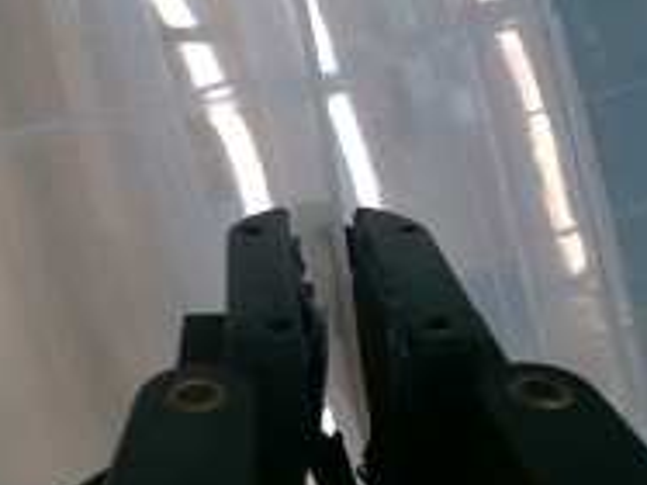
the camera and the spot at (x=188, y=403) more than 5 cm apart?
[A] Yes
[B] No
[A]

